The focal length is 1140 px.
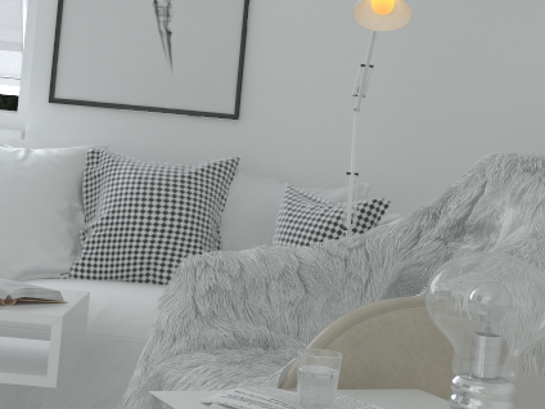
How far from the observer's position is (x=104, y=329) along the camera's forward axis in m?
3.26

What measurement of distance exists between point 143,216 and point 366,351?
5.87ft

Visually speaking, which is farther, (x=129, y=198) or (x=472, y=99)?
(x=472, y=99)

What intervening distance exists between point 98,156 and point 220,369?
181 cm

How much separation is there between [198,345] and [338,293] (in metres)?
0.36

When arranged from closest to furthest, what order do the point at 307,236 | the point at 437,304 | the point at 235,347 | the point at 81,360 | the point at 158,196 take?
1. the point at 437,304
2. the point at 235,347
3. the point at 81,360
4. the point at 307,236
5. the point at 158,196

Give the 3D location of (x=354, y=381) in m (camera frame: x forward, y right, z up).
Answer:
(2.06, 0.15, -0.31)

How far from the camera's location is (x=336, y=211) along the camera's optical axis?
11.4ft

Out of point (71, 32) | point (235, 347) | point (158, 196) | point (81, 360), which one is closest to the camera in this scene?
point (235, 347)

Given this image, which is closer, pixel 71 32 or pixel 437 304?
pixel 437 304

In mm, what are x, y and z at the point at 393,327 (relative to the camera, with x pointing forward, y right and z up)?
(2055, 216, -218)

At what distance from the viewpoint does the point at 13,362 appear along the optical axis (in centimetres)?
268

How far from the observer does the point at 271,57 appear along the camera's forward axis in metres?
4.30

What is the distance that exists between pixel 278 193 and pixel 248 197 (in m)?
0.10

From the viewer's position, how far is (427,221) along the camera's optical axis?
2660 mm

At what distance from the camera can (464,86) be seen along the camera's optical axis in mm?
4322

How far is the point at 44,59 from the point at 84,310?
5.37 feet

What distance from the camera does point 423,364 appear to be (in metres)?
2.12

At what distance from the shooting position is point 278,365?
2330 millimetres

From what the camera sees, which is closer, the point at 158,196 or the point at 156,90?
the point at 158,196

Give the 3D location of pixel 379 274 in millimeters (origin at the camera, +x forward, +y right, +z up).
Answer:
(2666, 249, -161)

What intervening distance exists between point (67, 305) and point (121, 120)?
1.68 metres

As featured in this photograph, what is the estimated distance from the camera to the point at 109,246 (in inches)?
146
